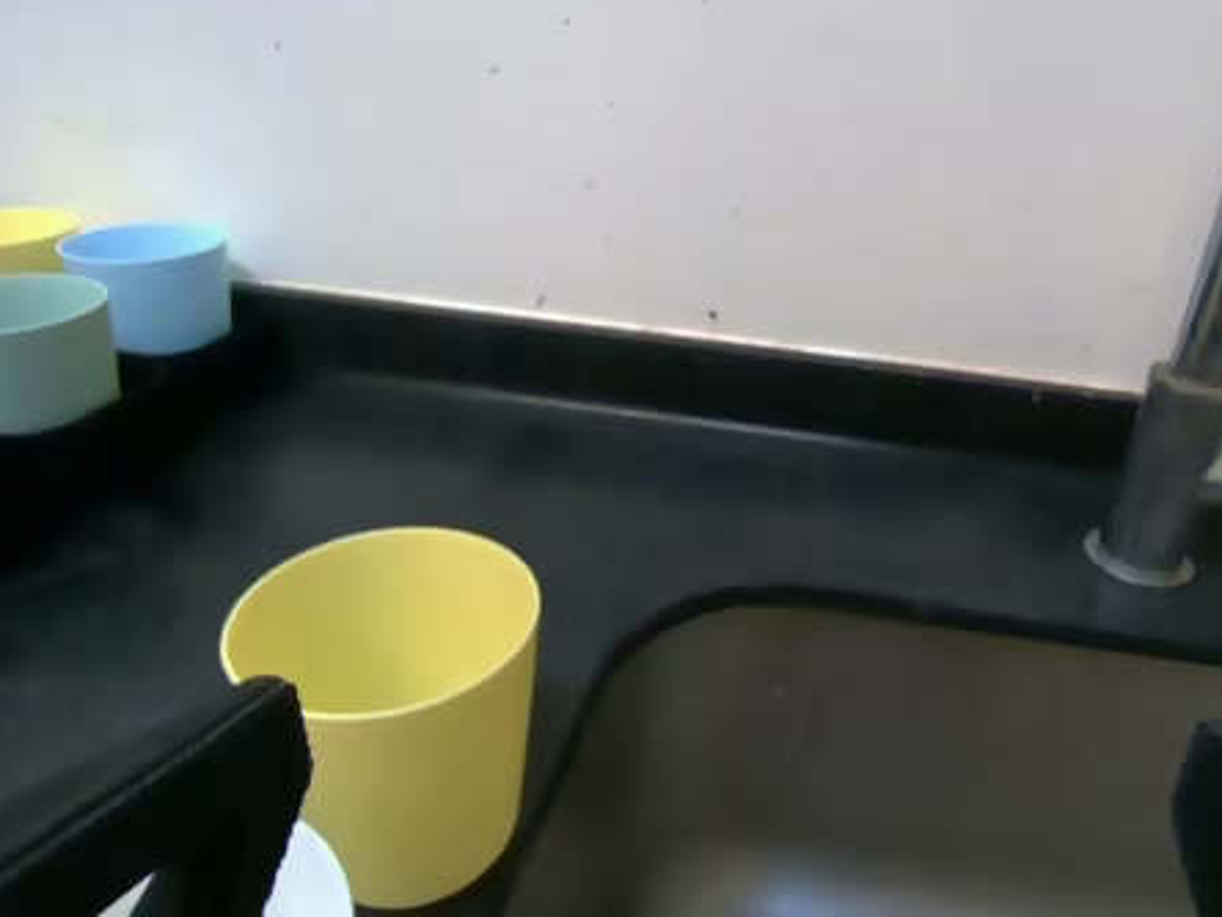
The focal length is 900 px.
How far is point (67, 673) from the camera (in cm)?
31.1
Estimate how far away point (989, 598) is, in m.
0.378
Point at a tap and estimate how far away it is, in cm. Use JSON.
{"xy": [1195, 464], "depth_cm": 37.1}
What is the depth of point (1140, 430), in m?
0.381
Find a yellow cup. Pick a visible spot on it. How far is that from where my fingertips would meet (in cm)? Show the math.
Where the fingertips would meet: at (745, 750), depth ≈ 9.7 cm
Yellow cup: at (389, 618), depth ≈ 26.1 cm
Forward = object depth - fingertip depth = 26.1 - 9.7 = 16.4 cm
Right of the fingertips ≈ -10.3 cm
Down from the fingertips ≈ 2.0 cm
Total distance = √(forward² + right² + down²) = √(16.4² + (-10.3)² + 2.0²) = 19.5 cm
